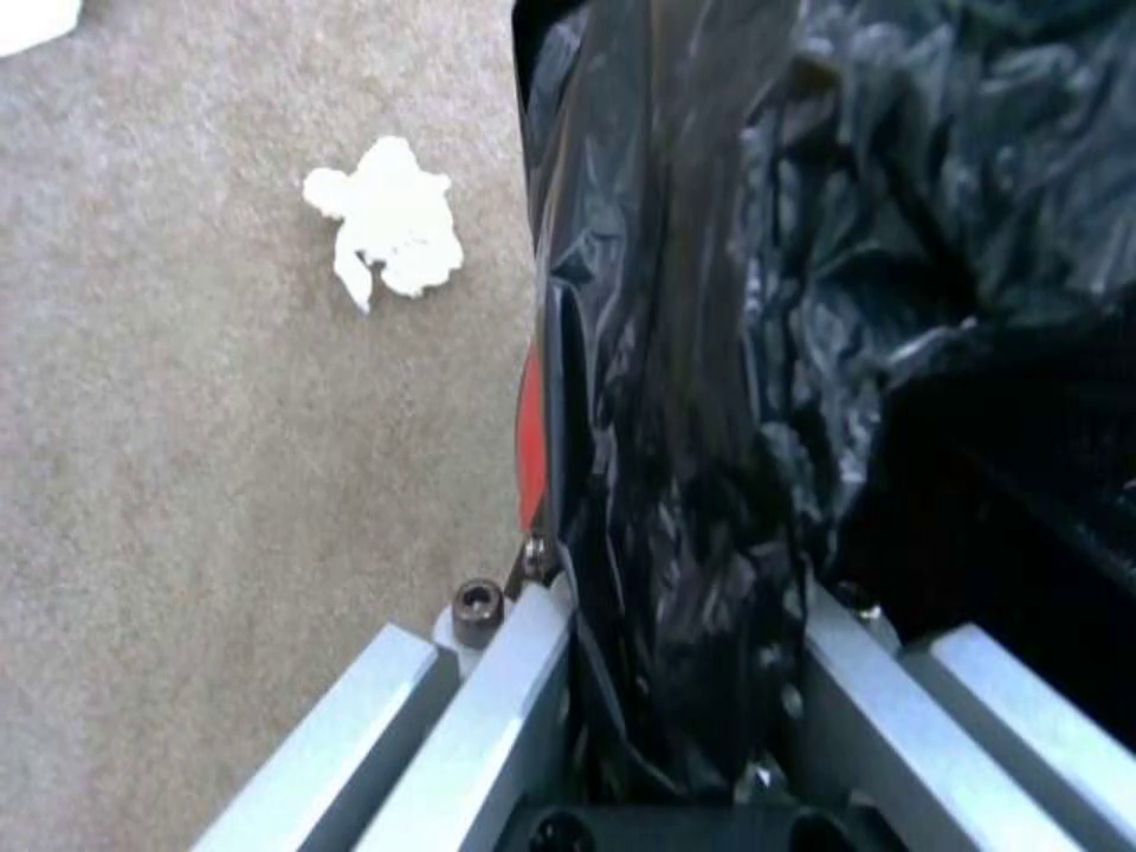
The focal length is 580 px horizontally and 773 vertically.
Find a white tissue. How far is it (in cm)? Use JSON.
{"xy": [392, 208], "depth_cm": 35.4}
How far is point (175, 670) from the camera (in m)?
0.28
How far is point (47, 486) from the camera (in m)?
0.28
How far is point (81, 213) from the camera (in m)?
0.31
